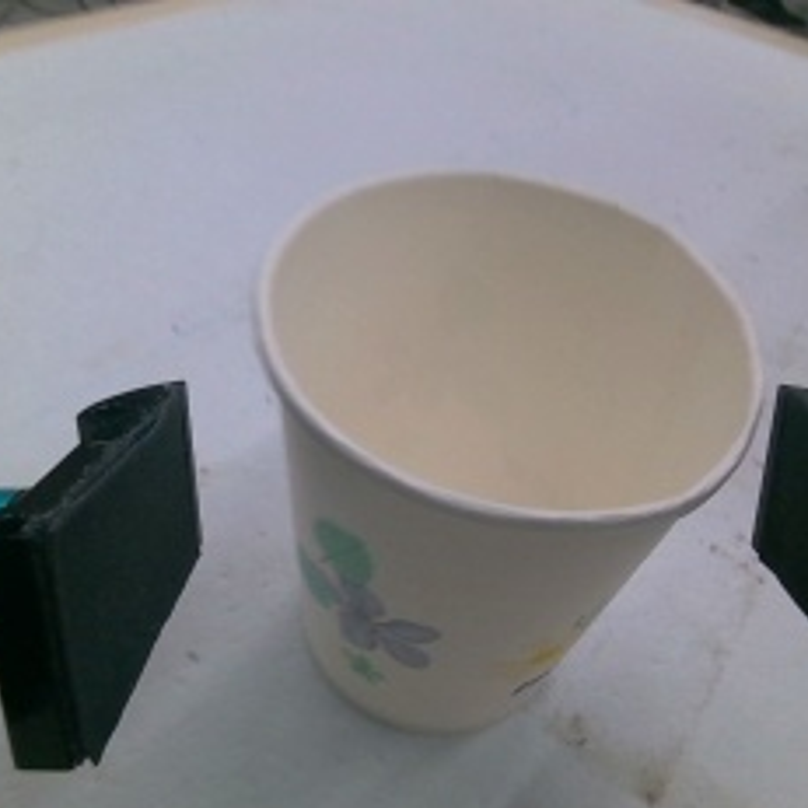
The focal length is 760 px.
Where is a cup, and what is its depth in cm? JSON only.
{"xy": [508, 355], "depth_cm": 13.8}
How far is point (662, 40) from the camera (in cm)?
45.9
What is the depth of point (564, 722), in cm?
14.7
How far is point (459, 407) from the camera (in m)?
0.14
